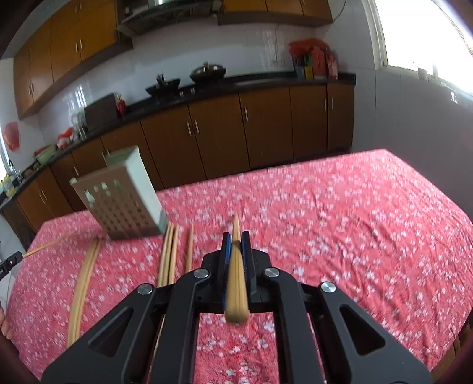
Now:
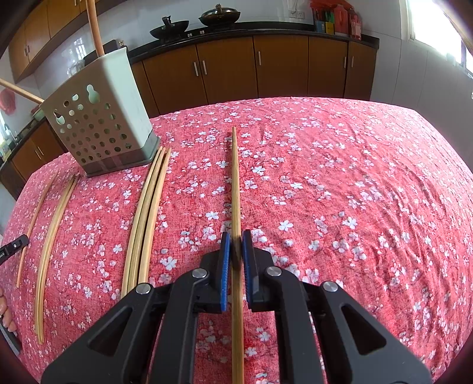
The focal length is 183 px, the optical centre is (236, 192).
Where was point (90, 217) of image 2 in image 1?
[121, 272]
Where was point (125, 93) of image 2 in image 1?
[143, 187]
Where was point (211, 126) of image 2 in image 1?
[205, 204]
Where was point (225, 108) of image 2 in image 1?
[215, 186]
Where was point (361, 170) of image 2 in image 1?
[314, 231]
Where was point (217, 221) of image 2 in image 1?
hidden
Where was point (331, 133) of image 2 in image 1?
[295, 202]
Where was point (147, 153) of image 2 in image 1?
[161, 227]
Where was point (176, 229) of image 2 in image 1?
hidden
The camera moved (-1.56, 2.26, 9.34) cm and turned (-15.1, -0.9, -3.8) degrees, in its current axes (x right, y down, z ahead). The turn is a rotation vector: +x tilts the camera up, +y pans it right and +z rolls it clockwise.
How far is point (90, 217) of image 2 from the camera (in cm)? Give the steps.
Same point in image 1: (121, 272)
Lens distortion: too large to triangulate
Estimated depth: about 16.0 cm
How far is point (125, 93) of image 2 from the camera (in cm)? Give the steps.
Same point in image 1: (143, 187)
Lens distortion: too large to triangulate
Estimated depth: about 14.6 cm
